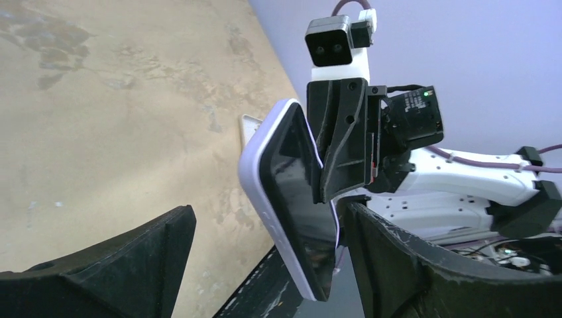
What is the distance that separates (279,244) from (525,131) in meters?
0.702

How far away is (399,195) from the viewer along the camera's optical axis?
521 millimetres

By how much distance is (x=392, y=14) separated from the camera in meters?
0.655

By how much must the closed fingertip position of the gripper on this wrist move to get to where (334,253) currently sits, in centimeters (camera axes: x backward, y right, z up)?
(-8.7, 4.8, -5.1)

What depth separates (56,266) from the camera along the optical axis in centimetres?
7.0

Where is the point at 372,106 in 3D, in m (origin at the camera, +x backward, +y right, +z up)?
(-0.273, 0.083, 0.053)

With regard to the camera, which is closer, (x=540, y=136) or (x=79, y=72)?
(x=79, y=72)

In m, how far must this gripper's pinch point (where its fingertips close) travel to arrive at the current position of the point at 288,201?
0.019

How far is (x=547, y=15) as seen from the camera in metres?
0.537

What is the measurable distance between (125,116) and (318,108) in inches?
11.39

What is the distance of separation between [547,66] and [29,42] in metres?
0.862

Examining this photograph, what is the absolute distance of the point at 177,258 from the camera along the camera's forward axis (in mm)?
122

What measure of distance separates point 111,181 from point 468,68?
28.30 inches

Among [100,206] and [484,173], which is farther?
[484,173]

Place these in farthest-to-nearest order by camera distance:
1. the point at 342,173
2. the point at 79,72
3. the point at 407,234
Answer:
the point at 79,72 → the point at 342,173 → the point at 407,234

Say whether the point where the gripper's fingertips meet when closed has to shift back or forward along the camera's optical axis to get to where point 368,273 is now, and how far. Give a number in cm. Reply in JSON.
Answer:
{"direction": "back", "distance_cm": 3.7}

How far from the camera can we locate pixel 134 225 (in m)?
0.361

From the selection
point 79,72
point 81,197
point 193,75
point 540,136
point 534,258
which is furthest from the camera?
point 534,258

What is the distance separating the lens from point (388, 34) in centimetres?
67.4

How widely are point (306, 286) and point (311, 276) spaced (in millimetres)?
14

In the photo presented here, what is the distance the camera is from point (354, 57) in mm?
277

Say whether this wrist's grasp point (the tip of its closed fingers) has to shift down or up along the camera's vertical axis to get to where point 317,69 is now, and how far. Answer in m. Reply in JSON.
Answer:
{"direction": "up", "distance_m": 0.119}

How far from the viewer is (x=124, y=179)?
1.214 ft

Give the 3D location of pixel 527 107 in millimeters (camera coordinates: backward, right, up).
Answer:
(-602, 518, 116)

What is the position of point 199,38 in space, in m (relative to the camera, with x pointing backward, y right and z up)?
(-0.571, -0.174, 0.248)

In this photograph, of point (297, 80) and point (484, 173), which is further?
point (297, 80)

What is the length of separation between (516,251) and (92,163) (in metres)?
0.950
